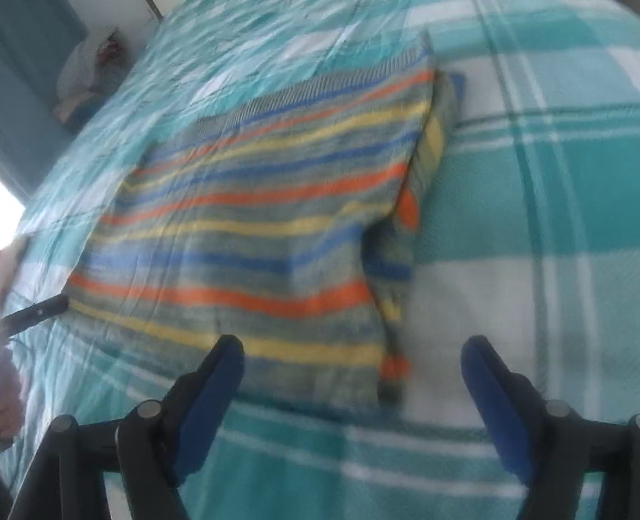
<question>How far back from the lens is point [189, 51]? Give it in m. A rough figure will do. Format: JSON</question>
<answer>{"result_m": 0.87}</answer>
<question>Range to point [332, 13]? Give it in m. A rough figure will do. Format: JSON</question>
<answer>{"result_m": 0.40}</answer>
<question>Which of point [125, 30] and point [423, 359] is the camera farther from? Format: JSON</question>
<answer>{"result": "point [125, 30]"}</answer>
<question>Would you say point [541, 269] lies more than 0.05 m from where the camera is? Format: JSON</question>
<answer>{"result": true}</answer>
